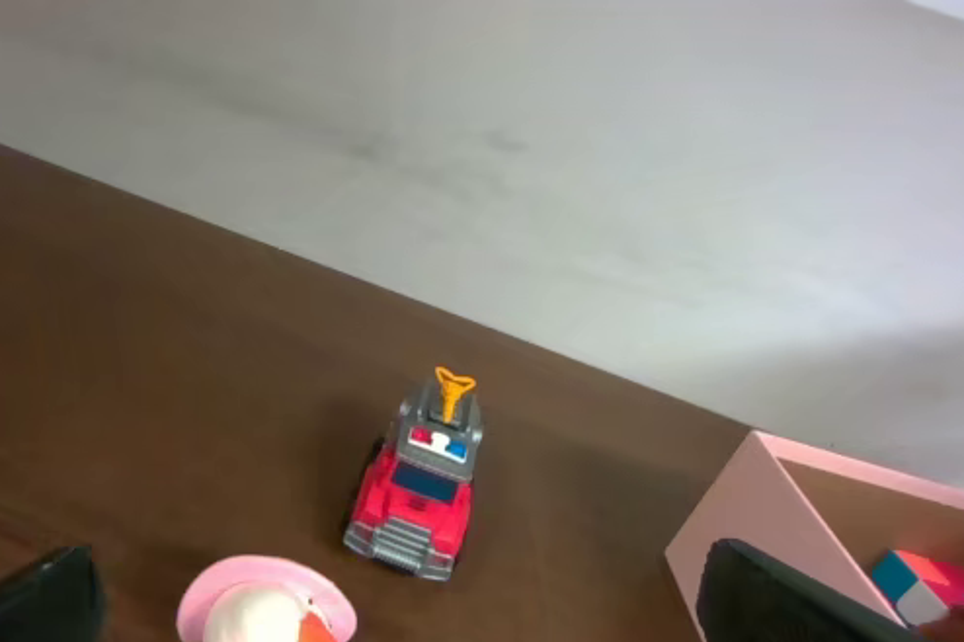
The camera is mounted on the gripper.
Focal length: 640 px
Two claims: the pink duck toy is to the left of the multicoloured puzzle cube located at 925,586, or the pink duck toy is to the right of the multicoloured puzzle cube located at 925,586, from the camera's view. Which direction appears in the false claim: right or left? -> right
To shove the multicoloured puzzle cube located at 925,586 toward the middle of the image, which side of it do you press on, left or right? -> right
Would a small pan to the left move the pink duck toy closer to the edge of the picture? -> no
